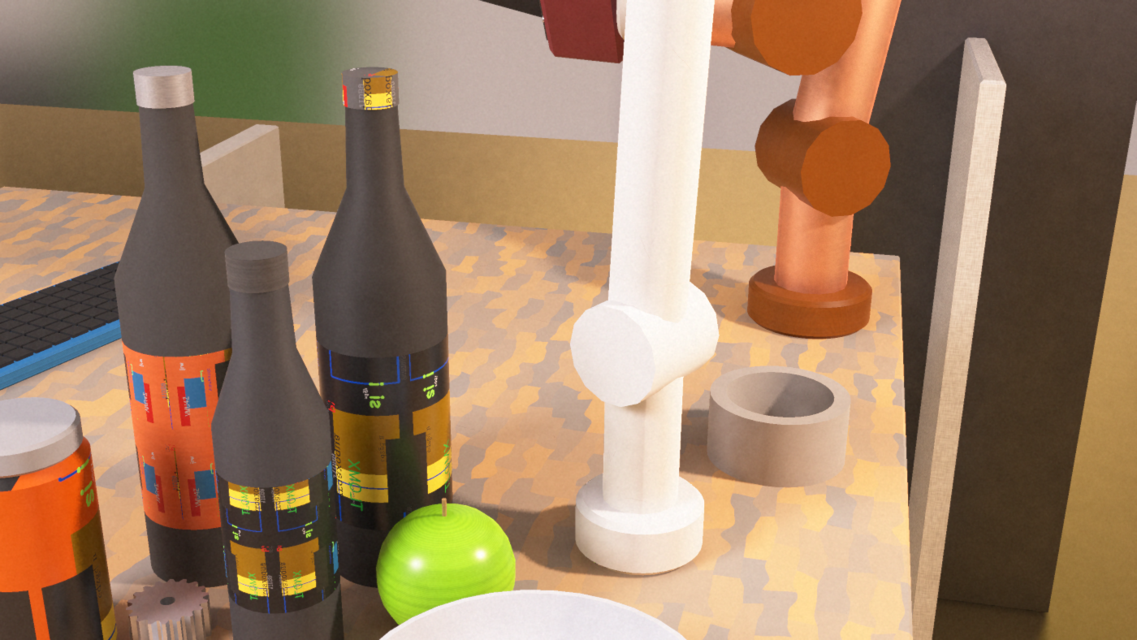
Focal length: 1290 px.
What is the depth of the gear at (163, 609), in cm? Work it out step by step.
True size: about 4.5 cm
Endpoints: (126, 609), (209, 609)
Size in the image = 209 - 126 = 83 px
Depth = focal length * true size / size in the image = 1290 * 4.5 / 83 = 69.9 cm
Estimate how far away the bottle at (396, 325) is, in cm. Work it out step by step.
True size: about 7.3 cm
Endpoints: (316, 331), (446, 322)
Size in the image = sqrt((446 - 316)^2 + (331 - 322)^2) = 130 px
Depth = focal length * true size / size in the image = 1290 * 7.3 / 130 = 72.4 cm
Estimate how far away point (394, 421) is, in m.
0.733
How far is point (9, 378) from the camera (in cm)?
103.0
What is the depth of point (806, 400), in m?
0.953
